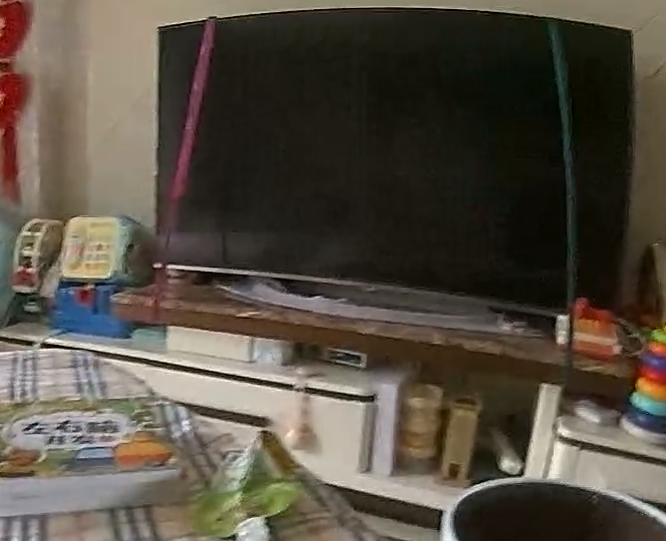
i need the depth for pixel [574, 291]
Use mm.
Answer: 1258
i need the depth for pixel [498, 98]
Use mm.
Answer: 1389
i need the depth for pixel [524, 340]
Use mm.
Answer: 1373
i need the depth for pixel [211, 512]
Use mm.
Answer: 412
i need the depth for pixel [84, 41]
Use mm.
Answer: 1959
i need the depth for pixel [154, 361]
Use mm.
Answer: 1503
